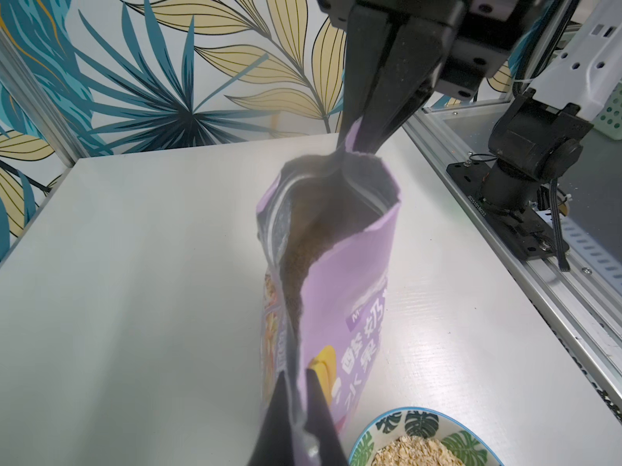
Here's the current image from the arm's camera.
**Estimate the distance between the camera and the spot at 490,301. Use a full sentence.**
The distance between the lens and the spot at 490,301 is 13.1 inches.

**How far into the scene is the spot at 182,327, counting from the camera? Use a full sentence.**
In this image, the depth of the spot at 182,327 is roughly 12.1 inches.

**how far away is the spot at 368,437 from the camera in this shot
Use a full sentence.**
The estimated depth of the spot at 368,437 from the camera is 8.0 inches.

**The spot at 433,55 — depth? Use a full sentence.**
The spot at 433,55 appears at a camera distance of 4.8 inches.

**Estimate how far from the lens the spot at 469,54 is. Use a full sentence.**
The distance between the lens and the spot at 469,54 is 5.6 inches.

**From the camera's point of view, which is nearer: the spot at 105,120 or the spot at 574,86? Use a full sentence.**
For the spot at 105,120 versus the spot at 574,86, closer to the camera is the spot at 574,86.

